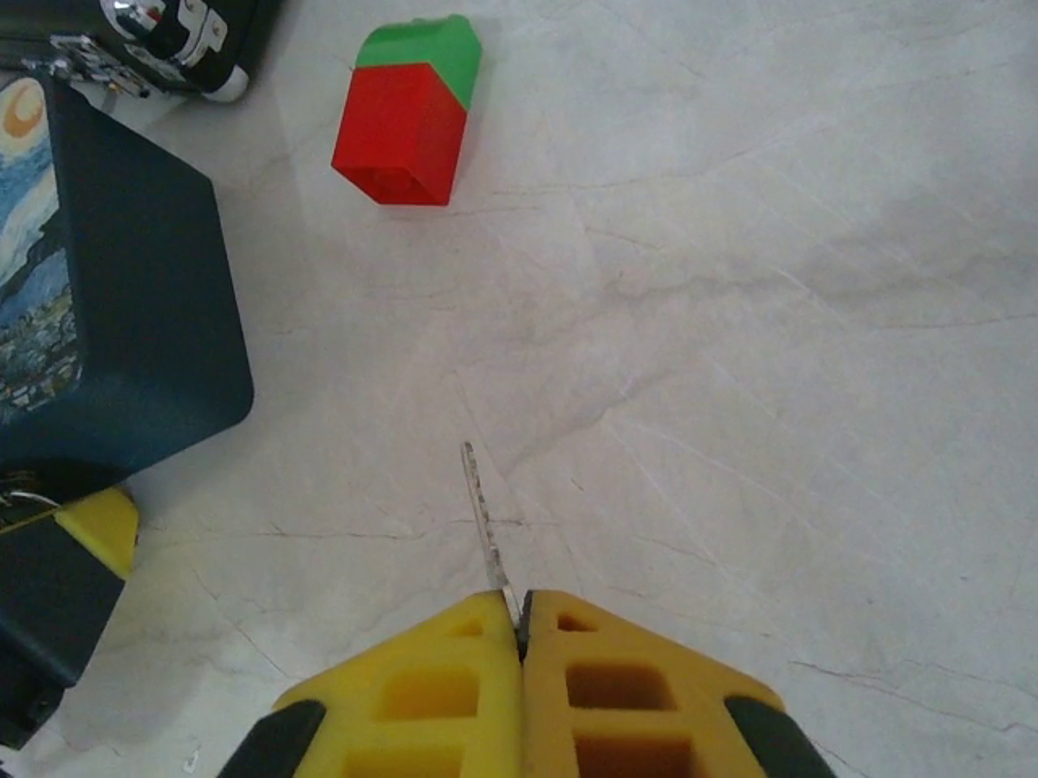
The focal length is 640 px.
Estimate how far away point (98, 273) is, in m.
0.203
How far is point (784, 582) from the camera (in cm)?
17.9
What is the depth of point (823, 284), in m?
0.188
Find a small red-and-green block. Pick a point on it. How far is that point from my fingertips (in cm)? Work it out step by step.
Where the fingertips would meet: at (521, 631), depth: about 9.3 cm
Small red-and-green block: at (398, 146), depth: about 21.5 cm
Ahead = object depth - fingertip depth = 21.5 - 9.3 = 12.2 cm
Right of the fingertips: about -4.0 cm
Down from the fingertips: about -11.8 cm
Distance = sqrt(ahead^2 + right^2 + down^2) = sqrt(12.2^2 + (-4.0)^2 + (-11.8)^2) = 17.4 cm
